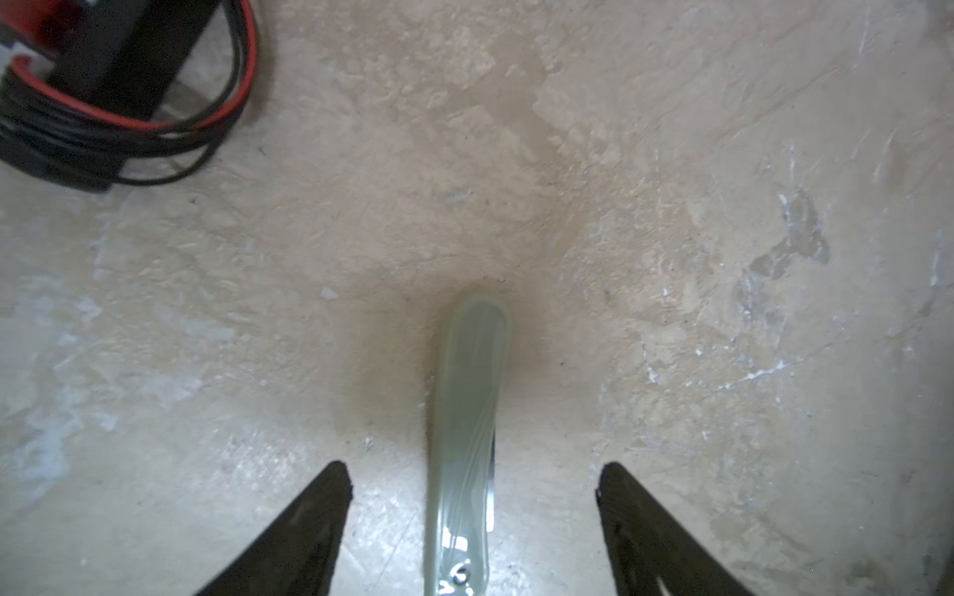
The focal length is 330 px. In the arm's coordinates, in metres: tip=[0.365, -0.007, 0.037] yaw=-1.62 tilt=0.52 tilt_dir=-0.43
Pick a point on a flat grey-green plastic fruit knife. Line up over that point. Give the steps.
Flat grey-green plastic fruit knife: at (468, 393)
Where the gripper would land: (461, 447)
Error right in the picture ≈ 0.003 m
Error up in the picture ≈ 0.017 m
Picture right, in the arm's axes = (cos(yaw), sin(yaw)) = (cos(-1.62), sin(-1.62)) = (-0.049, -0.999)
Picture up, in the arm's axes = (-sin(yaw), cos(yaw)) = (0.999, -0.049)
Move = error right · picture right + error up · picture up = 0.003 · (-0.049, -0.999) + 0.017 · (0.999, -0.049) = (0.017, -0.004) m
Target = tip + move = (0.365, -0.007) + (0.017, -0.004) = (0.382, -0.011) m
Length of the move = √(0.017² + (-0.004)²) = 0.017 m
Lined up before the move (within 0.02 m)? 0.017 < 0.02, so yes
